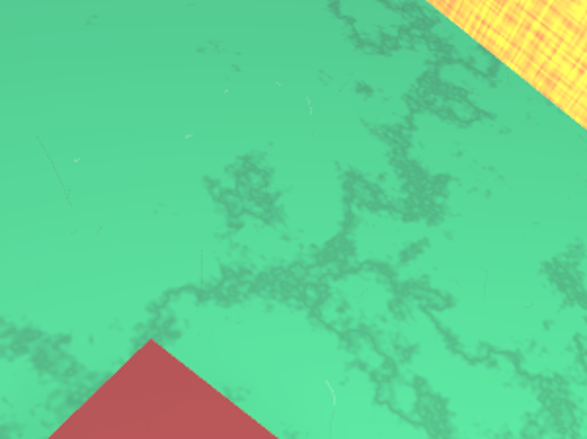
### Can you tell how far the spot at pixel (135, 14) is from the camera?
about 13.0 in

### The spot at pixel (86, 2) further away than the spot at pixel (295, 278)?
yes

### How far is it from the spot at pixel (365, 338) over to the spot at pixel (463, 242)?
about 2.3 in

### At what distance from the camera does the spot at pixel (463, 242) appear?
about 11.8 in

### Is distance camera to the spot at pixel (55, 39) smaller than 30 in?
yes

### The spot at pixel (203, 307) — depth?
about 10.1 in

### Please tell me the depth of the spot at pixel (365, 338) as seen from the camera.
about 10.4 in

